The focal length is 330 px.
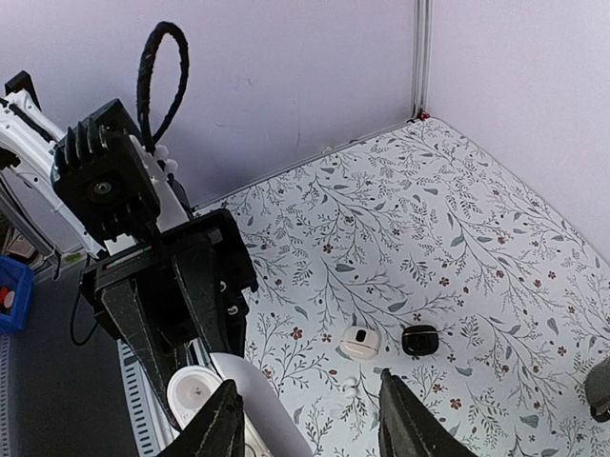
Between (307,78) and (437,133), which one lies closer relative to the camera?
(307,78)

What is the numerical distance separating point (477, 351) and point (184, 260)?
0.435m

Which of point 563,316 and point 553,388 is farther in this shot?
point 563,316

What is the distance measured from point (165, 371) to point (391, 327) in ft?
1.293

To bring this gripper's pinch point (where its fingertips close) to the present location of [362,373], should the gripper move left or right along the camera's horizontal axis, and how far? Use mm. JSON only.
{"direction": "right", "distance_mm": 78}

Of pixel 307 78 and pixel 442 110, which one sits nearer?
pixel 307 78

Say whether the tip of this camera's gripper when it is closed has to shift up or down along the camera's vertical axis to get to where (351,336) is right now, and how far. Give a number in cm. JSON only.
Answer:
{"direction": "down", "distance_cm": 10.1}

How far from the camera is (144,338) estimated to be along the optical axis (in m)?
0.130

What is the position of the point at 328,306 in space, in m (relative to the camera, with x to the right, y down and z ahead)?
(0.035, 0.124, 0.495)

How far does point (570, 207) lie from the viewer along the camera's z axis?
50.6 cm

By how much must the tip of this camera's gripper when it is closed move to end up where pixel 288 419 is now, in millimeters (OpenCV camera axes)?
(-8, 20, 13)

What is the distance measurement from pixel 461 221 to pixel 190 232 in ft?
1.739

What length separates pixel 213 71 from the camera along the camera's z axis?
22.25 inches

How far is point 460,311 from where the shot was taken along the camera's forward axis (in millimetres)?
453

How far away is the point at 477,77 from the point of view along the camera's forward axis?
0.604 meters

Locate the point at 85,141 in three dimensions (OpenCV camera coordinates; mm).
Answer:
(-81, -31, 98)

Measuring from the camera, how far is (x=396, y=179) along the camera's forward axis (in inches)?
25.93

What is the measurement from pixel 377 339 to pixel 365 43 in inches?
24.49

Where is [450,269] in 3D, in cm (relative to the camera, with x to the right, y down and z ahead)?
(24.1, 7.2, 50.4)

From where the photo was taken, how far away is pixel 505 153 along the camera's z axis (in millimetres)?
631

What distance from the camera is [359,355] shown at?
42.7 centimetres

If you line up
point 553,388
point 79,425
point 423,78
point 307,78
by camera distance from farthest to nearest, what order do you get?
point 423,78
point 307,78
point 79,425
point 553,388

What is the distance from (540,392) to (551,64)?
1.804 ft

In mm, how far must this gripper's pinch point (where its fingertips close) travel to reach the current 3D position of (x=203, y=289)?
75

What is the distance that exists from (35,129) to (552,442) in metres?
0.772

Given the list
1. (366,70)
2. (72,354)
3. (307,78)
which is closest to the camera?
(72,354)

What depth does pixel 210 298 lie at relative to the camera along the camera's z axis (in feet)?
0.469
